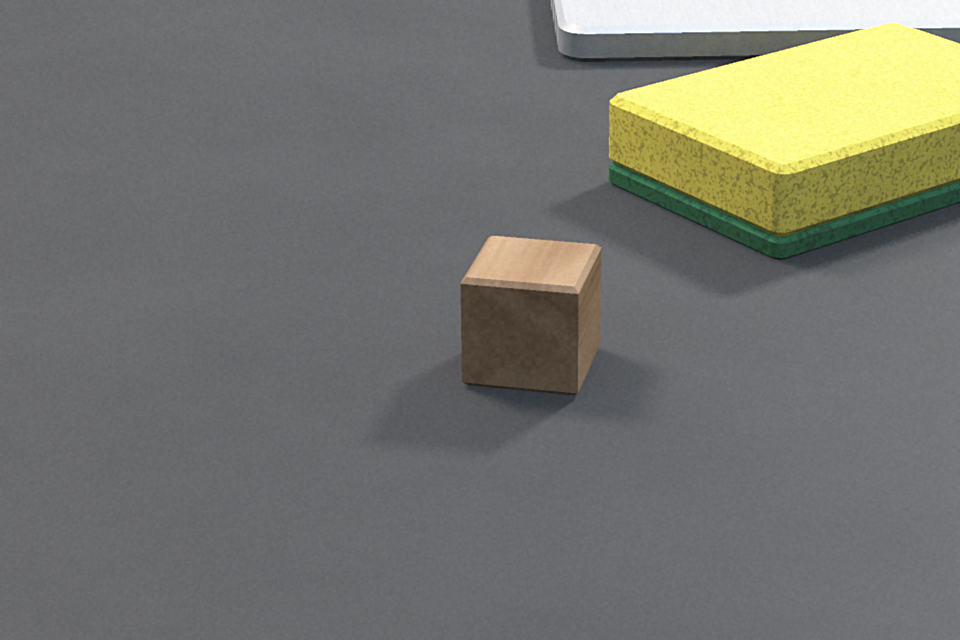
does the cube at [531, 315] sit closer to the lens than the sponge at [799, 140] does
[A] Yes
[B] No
A
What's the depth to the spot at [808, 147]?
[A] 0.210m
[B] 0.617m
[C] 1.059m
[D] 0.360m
B
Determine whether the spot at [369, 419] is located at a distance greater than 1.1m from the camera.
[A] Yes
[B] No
B
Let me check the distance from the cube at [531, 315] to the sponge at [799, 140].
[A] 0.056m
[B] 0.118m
B
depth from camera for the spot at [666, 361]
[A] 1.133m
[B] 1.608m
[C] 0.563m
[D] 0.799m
C
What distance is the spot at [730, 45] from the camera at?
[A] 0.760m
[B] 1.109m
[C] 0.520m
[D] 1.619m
A
